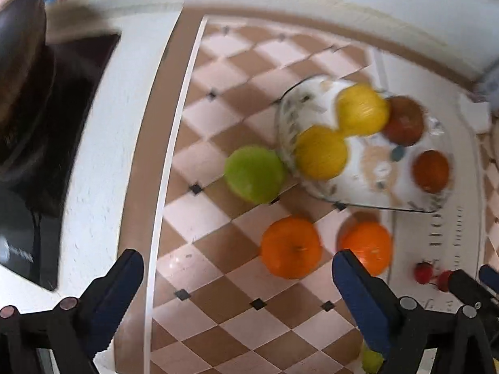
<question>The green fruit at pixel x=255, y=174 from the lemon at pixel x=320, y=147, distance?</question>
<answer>~0.068 m</answer>
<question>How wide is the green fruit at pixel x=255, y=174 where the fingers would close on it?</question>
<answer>~0.059 m</answer>
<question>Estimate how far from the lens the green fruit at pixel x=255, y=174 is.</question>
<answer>~0.229 m</answer>
